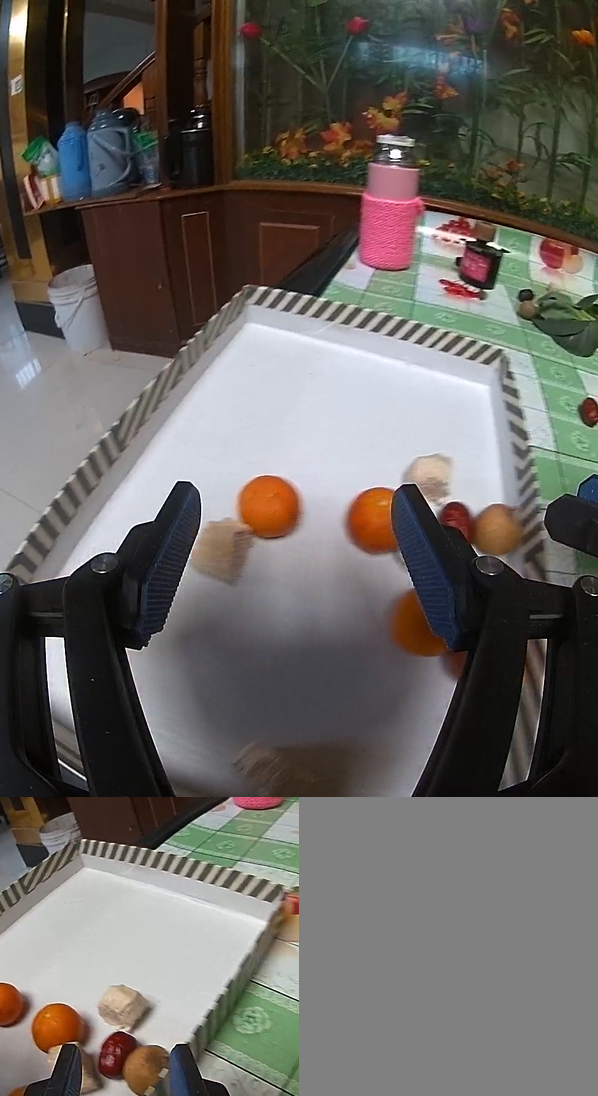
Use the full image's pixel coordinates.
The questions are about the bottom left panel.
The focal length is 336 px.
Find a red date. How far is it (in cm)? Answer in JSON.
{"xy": [116, 1055], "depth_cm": 18.1}
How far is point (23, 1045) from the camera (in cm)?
22.0
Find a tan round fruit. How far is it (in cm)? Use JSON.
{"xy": [145, 1068], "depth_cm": 16.3}
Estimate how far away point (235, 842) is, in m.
0.351
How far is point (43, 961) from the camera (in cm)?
27.2
